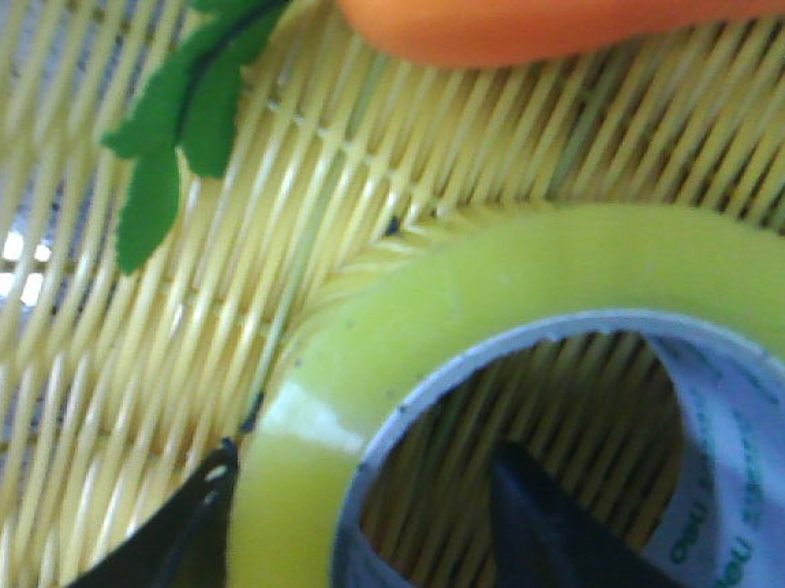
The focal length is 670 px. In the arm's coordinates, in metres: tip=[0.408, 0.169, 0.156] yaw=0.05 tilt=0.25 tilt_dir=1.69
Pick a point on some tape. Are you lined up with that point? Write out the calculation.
Tape: at (452, 299)
Spot straight below the gripper: (365, 494)
Offset right in the picture ≈ 0.013 m
Offset up in the picture ≈ 0.036 m
Picture right, in the arm's axes = (cos(yaw), sin(yaw)) = (cos(0.05), sin(0.05)) = (0.999, 0.050)
Picture up, in the arm's axes = (-sin(yaw), cos(yaw)) = (-0.050, 0.999)
Move = offset right × picture right + offset up × picture up = 0.013 × (0.999, 0.050) + 0.036 × (-0.050, 0.999) = (0.011, 0.037) m
New position = tip + move = (0.408, 0.169) + (0.011, 0.037) = (0.419, 0.206) m
Distance to move = √(0.011² + 0.037²) = 0.039 m
Lined up (within 0.02 m)? 0.039 ≥ 0.02, so no
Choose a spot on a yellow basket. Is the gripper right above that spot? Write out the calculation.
Yellow basket: at (81, 382)
Spot straight below the gripper: (365, 494)
Offset right in the picture ≈ -0.059 m
Offset up in the picture ≈ 0.017 m
Picture right, in the arm's axes = (cos(yaw), sin(yaw)) = (cos(0.05), sin(0.05)) = (0.999, 0.050)
Picture up, in the arm's axes = (-sin(yaw), cos(yaw)) = (-0.050, 0.999)
Move = offset right × picture right + offset up × picture up = -0.059 × (0.999, 0.050) + 0.017 × (-0.050, 0.999) = (-0.060, 0.014) m
New position = tip + move = (0.408, 0.169) + (-0.060, 0.014) = (0.348, 0.183) m
Distance to move = √((-0.060)² + 0.014²) = 0.062 m
Lined up (within 0.02 m)? 0.062 ≥ 0.02, so no
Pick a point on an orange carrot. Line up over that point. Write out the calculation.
Orange carrot: at (440, 33)
Spot straight below the gripper: (365, 494)
Offset right in the picture ≈ 0.014 m
Offset up in the picture ≈ 0.076 m
Picture right, in the arm's axes = (cos(yaw), sin(yaw)) = (cos(0.05), sin(0.05)) = (0.999, 0.050)
Picture up, in the arm's axes = (-sin(yaw), cos(yaw)) = (-0.050, 0.999)
Move = offset right × picture right + offset up × picture up = 0.014 × (0.999, 0.050) + 0.076 × (-0.050, 0.999) = (0.010, 0.077) m
New position = tip + move = (0.408, 0.169) + (0.010, 0.077) = (0.418, 0.246) m
Distance to move = √(0.010² + 0.077²) = 0.078 m
Already lined up (within 0.02 m)? 0.078 ≥ 0.02, so no
